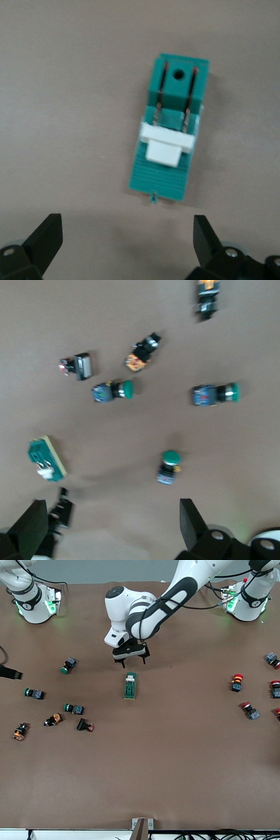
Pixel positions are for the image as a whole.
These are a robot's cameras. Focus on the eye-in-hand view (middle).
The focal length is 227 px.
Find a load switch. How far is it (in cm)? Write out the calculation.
Location: (46, 459)
Endpoints: (35, 440), (56, 481)
Apparent size = √((56 - 35)² + (481 - 440)²) = 46 px
Real size ≈ 12.1 cm
Depth = focal length × real size / apparent size = 227 × 12.1 / 46 = 59.7 cm
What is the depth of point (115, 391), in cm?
45.4
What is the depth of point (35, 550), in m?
0.130
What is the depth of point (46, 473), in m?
0.561
